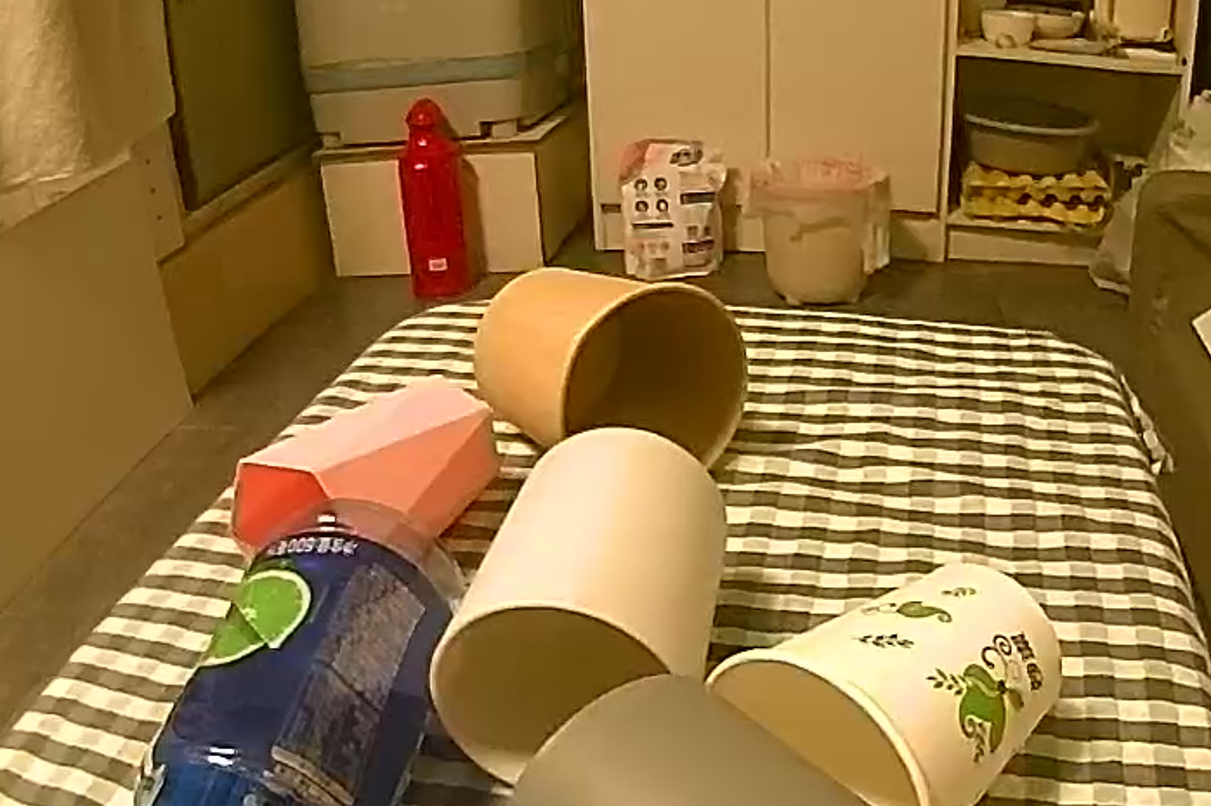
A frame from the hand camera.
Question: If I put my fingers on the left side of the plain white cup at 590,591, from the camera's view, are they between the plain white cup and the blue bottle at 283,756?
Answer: yes

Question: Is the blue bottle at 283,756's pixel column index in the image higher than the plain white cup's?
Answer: no

